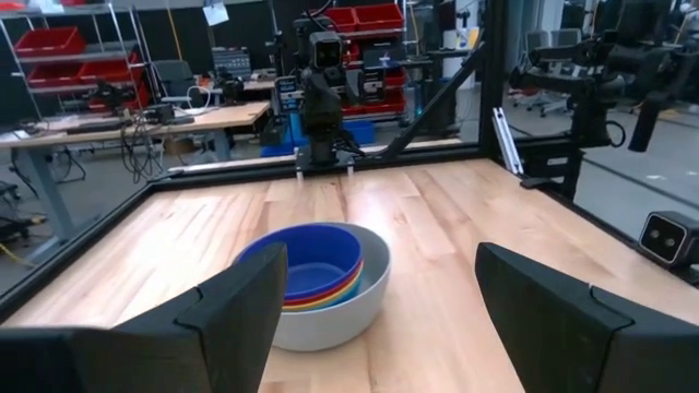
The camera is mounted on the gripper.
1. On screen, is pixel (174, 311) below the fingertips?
Yes.
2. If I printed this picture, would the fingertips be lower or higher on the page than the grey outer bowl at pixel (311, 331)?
Higher.
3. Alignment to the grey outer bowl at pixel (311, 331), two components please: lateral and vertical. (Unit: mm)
Left by 44mm / down by 144mm.
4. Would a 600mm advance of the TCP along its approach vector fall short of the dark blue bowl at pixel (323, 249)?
No.
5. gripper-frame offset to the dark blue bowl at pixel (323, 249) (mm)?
Left by 43mm / down by 129mm / forward by 251mm.
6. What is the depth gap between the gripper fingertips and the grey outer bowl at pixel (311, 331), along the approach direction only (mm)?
138mm.
